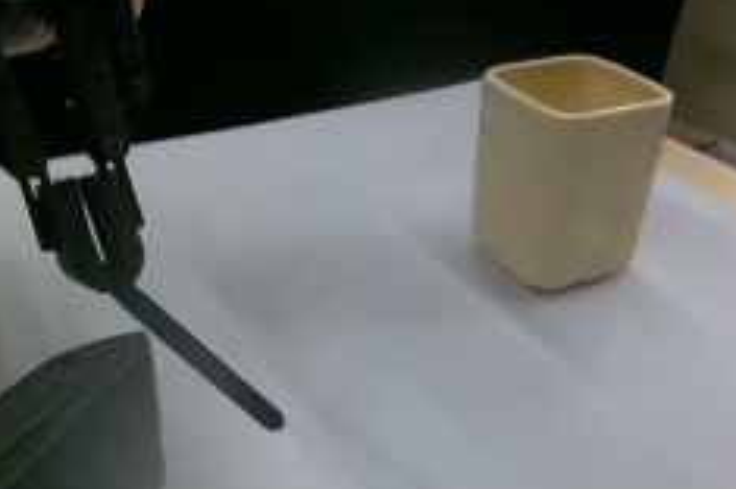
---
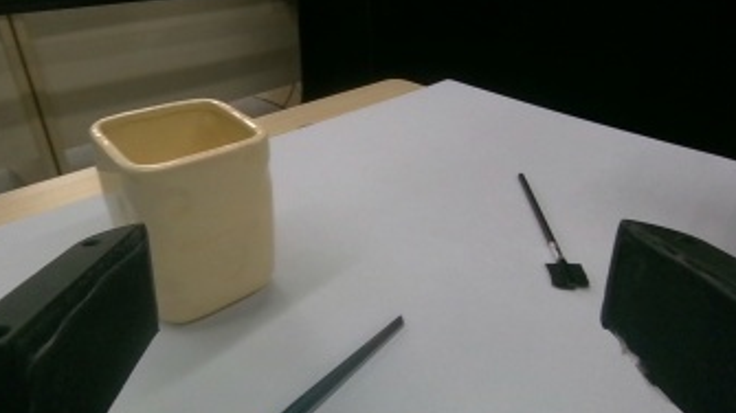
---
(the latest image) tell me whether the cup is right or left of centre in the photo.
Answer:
left
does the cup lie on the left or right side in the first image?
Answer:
right
